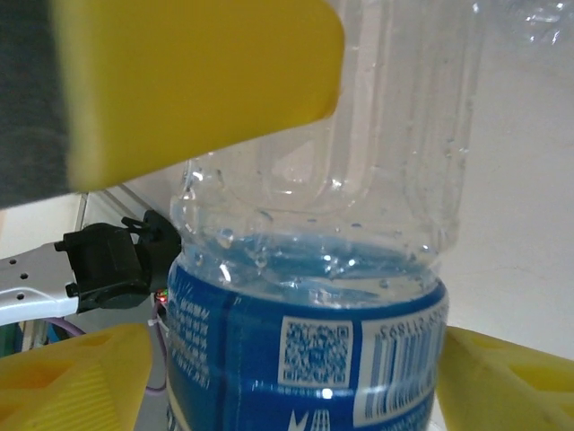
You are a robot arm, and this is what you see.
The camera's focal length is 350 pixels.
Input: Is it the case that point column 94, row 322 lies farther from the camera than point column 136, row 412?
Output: yes
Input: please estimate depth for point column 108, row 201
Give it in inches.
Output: Around 23.7 inches.
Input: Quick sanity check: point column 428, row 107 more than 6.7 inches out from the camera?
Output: yes
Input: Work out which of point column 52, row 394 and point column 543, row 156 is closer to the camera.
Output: Point column 52, row 394, it seems.
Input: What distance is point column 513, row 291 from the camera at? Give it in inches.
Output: I'd estimate 9.8 inches.
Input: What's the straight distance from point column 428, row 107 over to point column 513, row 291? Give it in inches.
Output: About 6.0 inches.
